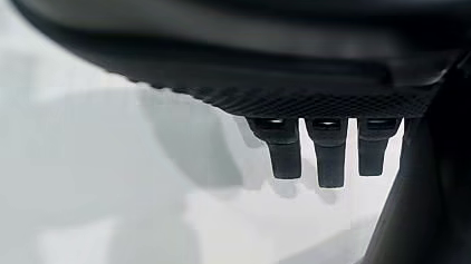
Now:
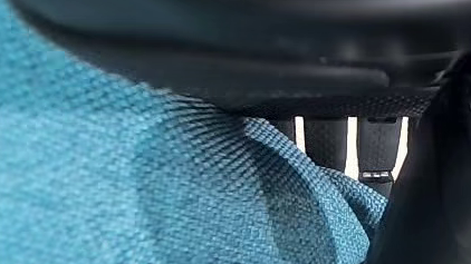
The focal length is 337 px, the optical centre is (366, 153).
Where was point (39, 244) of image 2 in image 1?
out of view
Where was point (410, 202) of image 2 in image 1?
on the gripper
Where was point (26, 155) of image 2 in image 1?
out of view
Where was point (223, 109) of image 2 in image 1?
moved
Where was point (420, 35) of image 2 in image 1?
on the gripper
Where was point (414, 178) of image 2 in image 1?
on the gripper
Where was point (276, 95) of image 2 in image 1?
on the gripper
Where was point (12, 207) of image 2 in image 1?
out of view
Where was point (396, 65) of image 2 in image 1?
on the gripper
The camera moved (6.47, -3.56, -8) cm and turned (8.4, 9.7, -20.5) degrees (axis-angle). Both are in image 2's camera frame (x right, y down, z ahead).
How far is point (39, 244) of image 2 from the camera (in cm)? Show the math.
Match in image 1: out of view, so can't triangulate
Depth by eye ≈ 7.2 cm
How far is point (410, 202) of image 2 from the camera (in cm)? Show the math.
Match in image 1: it moves with the camera, so can't triangulate
Depth by eye ≈ 7.8 cm
